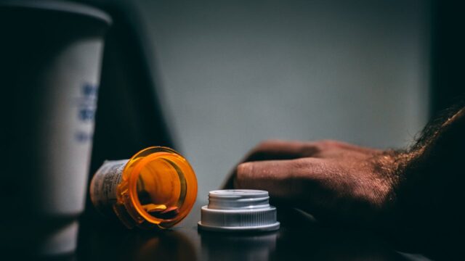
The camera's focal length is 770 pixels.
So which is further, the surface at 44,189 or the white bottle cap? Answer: the white bottle cap
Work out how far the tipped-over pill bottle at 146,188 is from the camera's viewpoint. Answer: roughly 16 inches
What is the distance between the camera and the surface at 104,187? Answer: roughly 16 inches
